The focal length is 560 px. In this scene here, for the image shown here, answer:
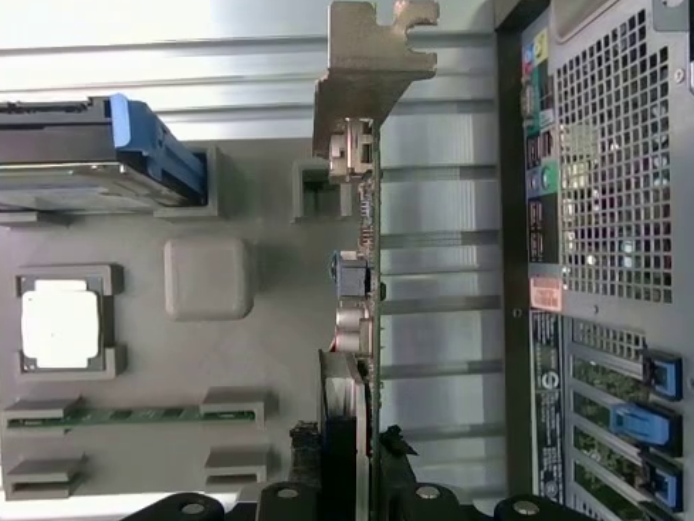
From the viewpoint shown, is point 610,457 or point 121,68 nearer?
point 610,457

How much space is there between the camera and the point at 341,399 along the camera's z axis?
5.61 inches

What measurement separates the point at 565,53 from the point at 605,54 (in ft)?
0.12

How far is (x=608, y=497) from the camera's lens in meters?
0.28

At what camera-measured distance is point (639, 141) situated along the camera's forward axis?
0.22 m

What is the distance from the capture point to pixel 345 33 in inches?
4.59

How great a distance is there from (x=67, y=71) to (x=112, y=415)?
20.4 centimetres

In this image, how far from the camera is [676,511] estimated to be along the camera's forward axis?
201 millimetres

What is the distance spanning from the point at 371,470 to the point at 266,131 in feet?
0.80

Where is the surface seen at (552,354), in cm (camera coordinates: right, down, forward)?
(12.0, 5.5, 33.0)

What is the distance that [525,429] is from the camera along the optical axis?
0.33 meters

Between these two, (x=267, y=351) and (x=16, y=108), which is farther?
(x=267, y=351)

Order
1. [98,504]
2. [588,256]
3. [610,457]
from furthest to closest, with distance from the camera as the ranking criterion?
[98,504] > [610,457] > [588,256]

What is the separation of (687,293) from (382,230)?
17.6 cm

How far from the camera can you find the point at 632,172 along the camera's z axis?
226 millimetres

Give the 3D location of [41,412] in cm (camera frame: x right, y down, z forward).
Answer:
(-16.7, 8.3, 29.5)

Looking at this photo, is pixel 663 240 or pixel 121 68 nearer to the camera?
pixel 663 240

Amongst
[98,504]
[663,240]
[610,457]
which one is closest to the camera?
[663,240]

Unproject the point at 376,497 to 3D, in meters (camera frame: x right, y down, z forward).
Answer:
(0.007, 0.057, 0.133)

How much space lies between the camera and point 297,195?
11.44 inches

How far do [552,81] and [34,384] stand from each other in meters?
0.33

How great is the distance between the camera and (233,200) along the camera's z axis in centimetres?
32.7

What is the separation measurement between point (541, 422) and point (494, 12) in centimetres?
24.1
